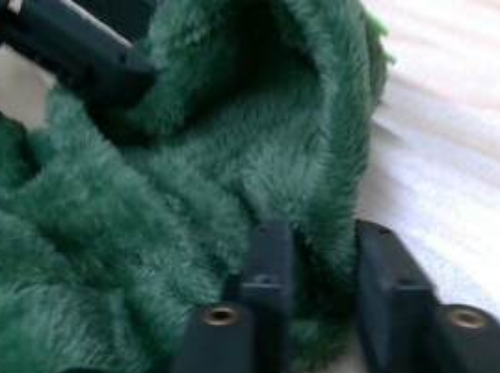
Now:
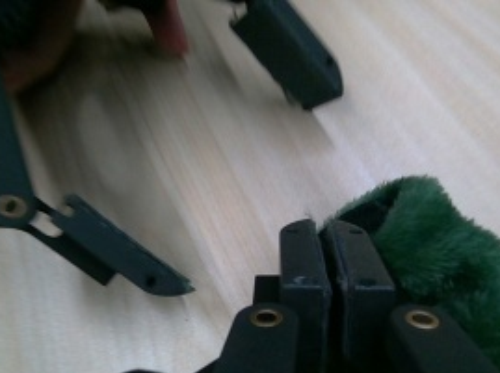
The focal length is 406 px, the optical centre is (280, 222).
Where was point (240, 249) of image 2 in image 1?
out of view
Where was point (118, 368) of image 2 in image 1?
out of view
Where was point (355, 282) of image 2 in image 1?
on the gripper
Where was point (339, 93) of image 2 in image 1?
out of view
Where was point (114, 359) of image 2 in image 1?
out of view
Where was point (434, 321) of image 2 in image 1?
on the gripper
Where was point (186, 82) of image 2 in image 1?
out of view
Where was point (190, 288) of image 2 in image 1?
out of view
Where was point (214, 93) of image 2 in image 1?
out of view
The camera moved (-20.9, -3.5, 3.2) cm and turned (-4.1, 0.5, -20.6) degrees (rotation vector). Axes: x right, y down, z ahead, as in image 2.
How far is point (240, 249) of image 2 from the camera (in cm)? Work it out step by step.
Same point in image 1: out of view, so can't triangulate
Depth by eye ≈ 13.4 cm
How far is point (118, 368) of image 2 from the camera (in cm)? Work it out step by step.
Same point in image 1: out of view, so can't triangulate
Depth by eye ≈ 12.2 cm
